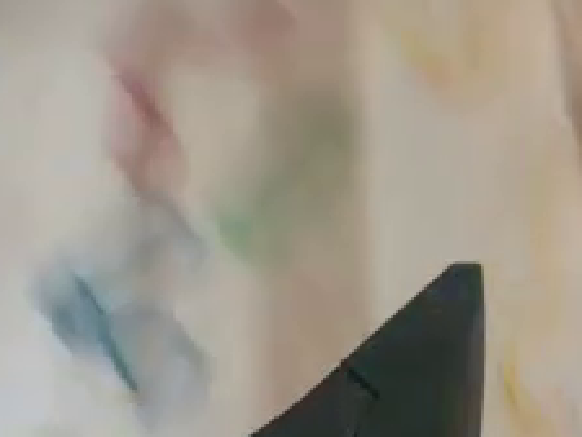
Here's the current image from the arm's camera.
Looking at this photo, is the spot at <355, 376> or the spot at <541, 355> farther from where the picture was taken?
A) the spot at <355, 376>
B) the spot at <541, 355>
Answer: B) the spot at <541, 355>
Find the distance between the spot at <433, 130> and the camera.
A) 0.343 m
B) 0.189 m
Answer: A) 0.343 m
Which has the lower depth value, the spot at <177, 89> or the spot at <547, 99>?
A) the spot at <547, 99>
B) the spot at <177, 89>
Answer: A) the spot at <547, 99>
